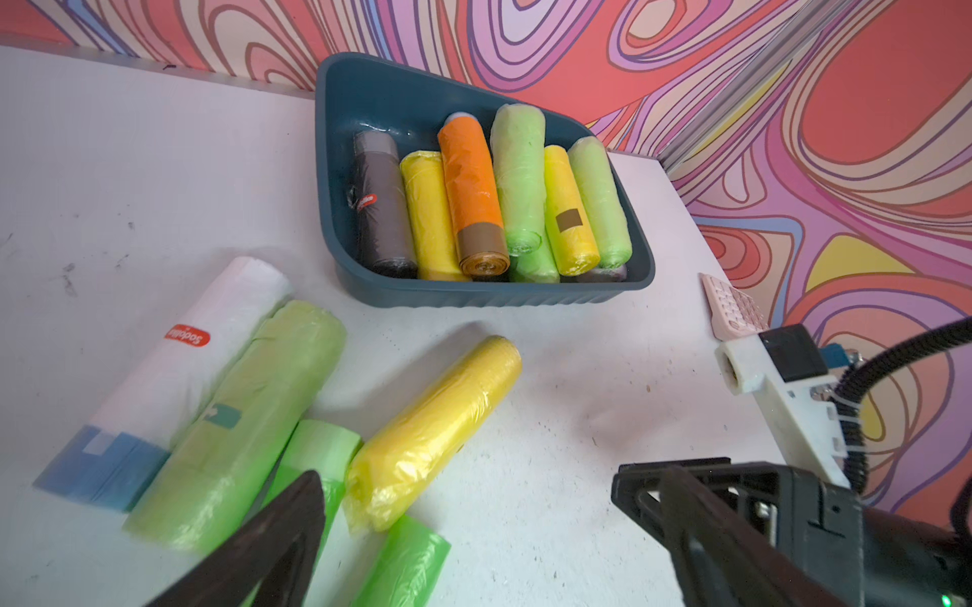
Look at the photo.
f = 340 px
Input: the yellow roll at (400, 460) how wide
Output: Approximately 1.8 inches
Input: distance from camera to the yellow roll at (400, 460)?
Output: Approximately 8.4 inches
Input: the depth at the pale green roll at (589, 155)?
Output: Approximately 15.7 inches
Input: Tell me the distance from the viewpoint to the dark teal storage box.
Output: Approximately 14.2 inches
